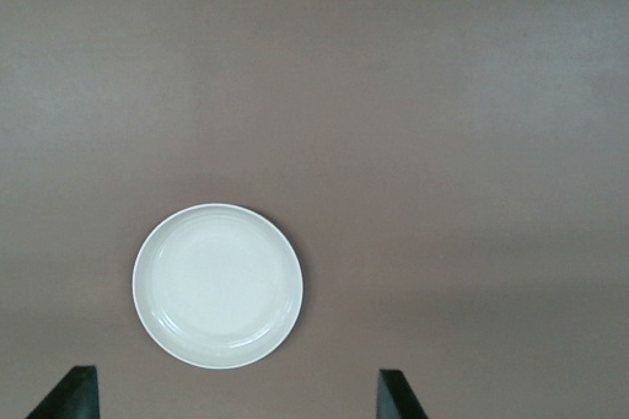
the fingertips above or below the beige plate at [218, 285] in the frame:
Below.
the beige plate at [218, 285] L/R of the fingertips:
Left.
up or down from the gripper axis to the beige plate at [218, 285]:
Down.
